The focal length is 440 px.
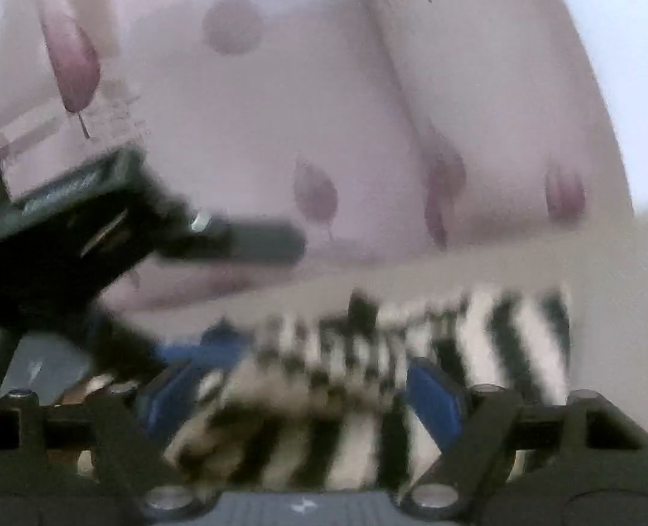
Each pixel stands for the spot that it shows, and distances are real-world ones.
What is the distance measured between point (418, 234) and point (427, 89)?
0.174m

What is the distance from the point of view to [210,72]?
0.494 m

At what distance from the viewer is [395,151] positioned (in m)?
0.503

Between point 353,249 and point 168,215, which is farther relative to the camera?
point 353,249

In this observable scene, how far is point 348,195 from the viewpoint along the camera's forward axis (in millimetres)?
533

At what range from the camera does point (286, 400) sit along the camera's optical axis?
1.000 ft

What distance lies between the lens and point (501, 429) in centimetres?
7.4

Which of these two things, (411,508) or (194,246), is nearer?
(411,508)

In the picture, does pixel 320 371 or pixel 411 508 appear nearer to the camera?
pixel 411 508

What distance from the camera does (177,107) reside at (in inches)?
20.04

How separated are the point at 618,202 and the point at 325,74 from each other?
1.281 feet

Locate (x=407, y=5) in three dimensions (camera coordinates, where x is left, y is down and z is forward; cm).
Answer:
(-8.6, -25.4, 39.4)

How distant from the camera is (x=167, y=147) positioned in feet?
1.728

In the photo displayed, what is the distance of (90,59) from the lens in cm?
46.1

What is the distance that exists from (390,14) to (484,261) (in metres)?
0.271

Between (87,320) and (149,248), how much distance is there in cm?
6.0

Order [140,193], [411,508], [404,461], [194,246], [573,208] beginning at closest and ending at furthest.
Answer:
[411,508] → [140,193] → [194,246] → [404,461] → [573,208]

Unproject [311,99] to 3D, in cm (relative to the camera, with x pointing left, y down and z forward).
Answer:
(1.4, -18.7, 49.5)

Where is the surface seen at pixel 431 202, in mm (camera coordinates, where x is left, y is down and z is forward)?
(-125, -69, 513)

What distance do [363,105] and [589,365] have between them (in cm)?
36.2

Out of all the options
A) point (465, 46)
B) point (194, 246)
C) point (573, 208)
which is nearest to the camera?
point (194, 246)

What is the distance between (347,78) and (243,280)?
0.281m

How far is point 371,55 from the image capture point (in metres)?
0.463
